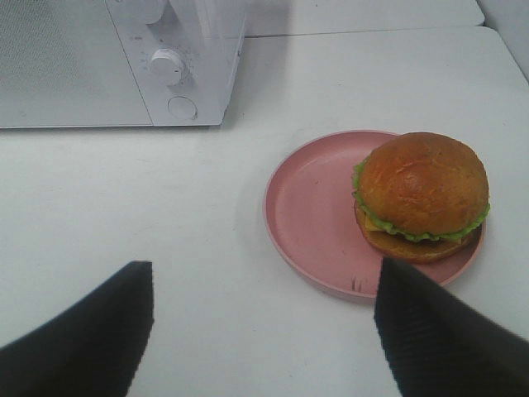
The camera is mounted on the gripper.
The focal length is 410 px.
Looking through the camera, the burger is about 33.5 centimetres away.
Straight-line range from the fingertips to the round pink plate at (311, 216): 32.6 centimetres.
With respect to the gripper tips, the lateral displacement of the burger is 13.1 centimetres to the right.
